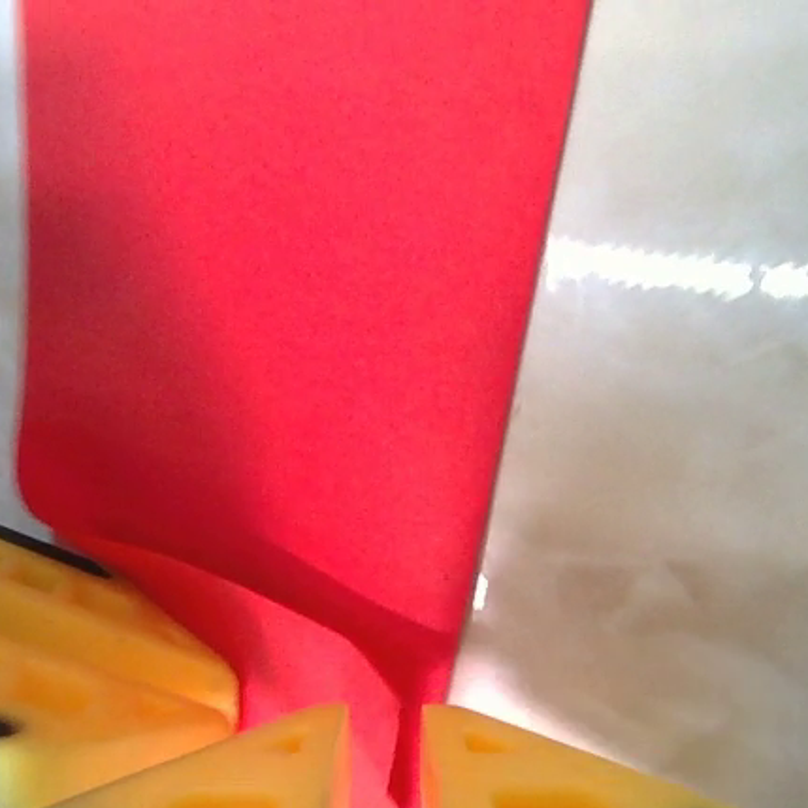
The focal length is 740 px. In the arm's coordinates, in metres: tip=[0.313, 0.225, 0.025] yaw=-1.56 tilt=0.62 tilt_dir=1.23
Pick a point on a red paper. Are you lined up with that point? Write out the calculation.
Red paper: at (289, 196)
Going straight down, the gripper lands at: (442, 689)
Offset right in the picture ≈ -0.022 m
Offset up in the picture ≈ 0.067 m
Picture right, in the arm's axes = (cos(yaw), sin(yaw)) = (cos(-1.56), sin(-1.56)) = (0.011, -1.000)
Picture up, in the arm's axes = (-sin(yaw), cos(yaw)) = (1.000, 0.011)
Move = offset right * picture right + offset up * picture up = -0.022 * (0.011, -1.000) + 0.067 * (1.000, 0.011) = (0.067, 0.023) m
Target = tip + move = (0.313, 0.225) + (0.067, 0.023) = (0.380, 0.248) m
Distance to move = sqrt(0.067^2 + 0.023^2) = 0.071 m
Lined up (within 0.02 m)? 0.071 >= 0.02, so no
